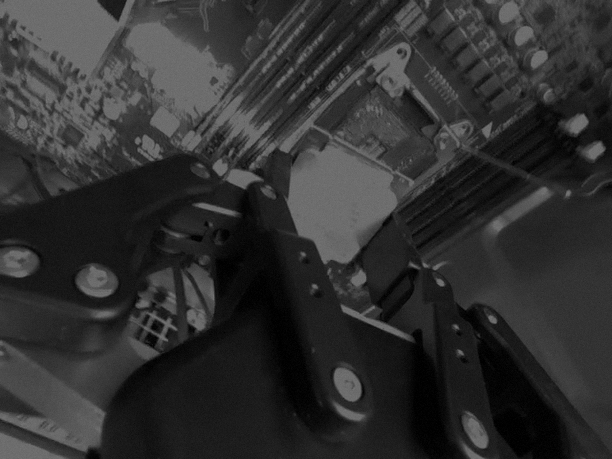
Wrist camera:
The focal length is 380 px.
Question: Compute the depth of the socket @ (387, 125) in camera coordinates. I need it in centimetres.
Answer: 21.0 centimetres

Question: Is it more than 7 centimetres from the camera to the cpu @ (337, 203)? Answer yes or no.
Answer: yes

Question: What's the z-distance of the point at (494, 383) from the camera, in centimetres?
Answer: 10.3 centimetres

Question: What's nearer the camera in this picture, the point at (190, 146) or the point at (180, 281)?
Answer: the point at (190, 146)

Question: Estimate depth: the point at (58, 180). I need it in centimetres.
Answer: 25.3 centimetres

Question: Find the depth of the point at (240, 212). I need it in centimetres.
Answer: 10.8 centimetres

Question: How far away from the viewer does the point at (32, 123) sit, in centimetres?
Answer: 22.0 centimetres

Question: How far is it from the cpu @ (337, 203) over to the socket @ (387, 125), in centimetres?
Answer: 8.4 centimetres

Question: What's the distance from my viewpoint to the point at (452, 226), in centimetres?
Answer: 24.6 centimetres

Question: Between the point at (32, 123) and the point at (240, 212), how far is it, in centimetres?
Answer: 18.9 centimetres

